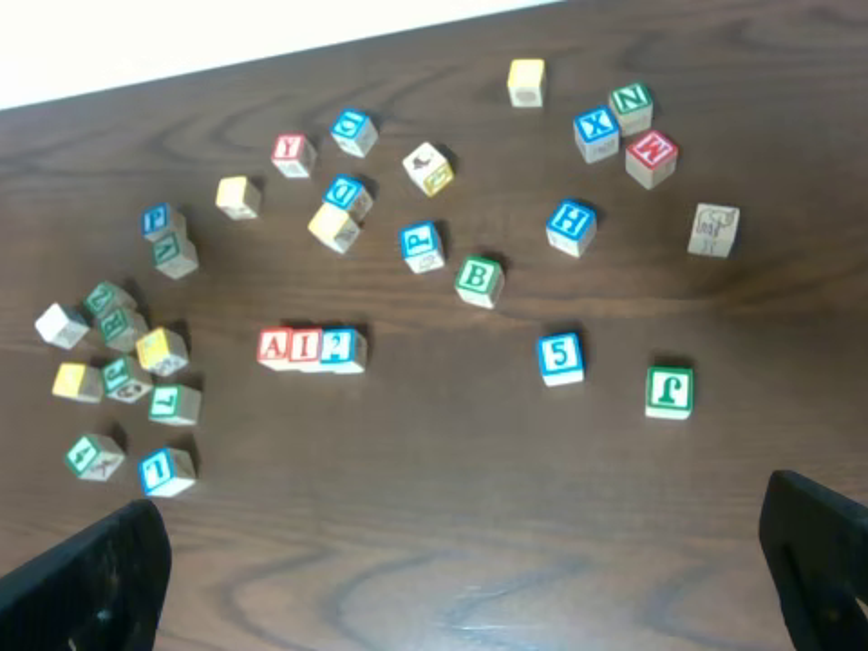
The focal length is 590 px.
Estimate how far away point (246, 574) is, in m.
0.48
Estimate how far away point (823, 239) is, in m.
0.45
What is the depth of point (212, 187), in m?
0.63
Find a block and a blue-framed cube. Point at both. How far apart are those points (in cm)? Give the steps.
Block: at (651, 154), depth ≈ 47.4 cm
Blue-framed cube: at (557, 349), depth ≈ 44.1 cm
Offset in the image plane ≈ 17.7 cm
Depth offset = 47.4 - 44.1 = 3.3 cm
Straight-line distance = √(offset in the image plane² + depth offset²) = √(17.7² + 3.3²) = 18.0 cm
